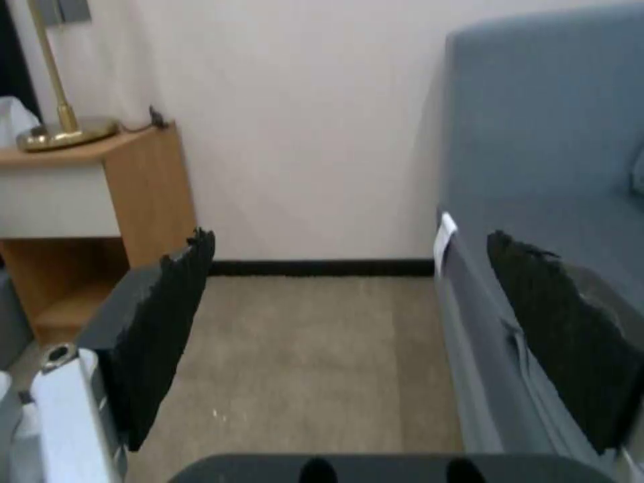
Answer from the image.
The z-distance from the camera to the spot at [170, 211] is 1019 millimeters.
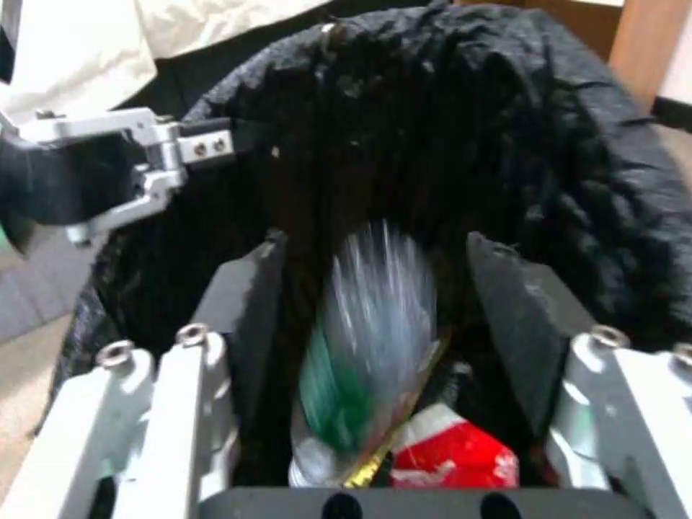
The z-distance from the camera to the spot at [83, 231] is 159 millimeters.
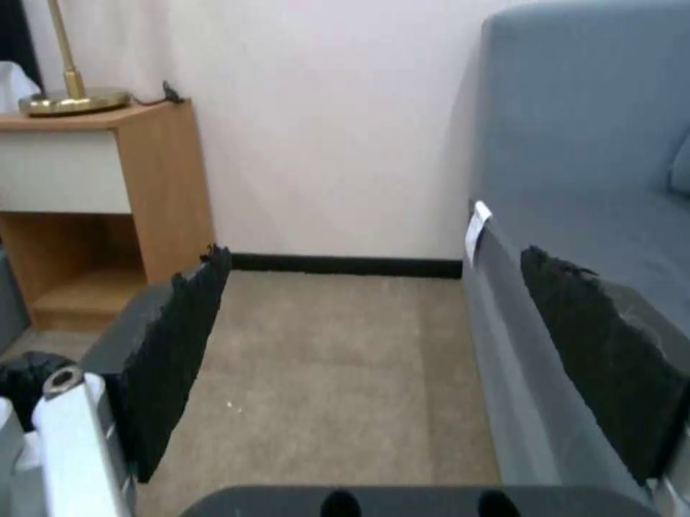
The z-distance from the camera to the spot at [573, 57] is 754 millimeters.
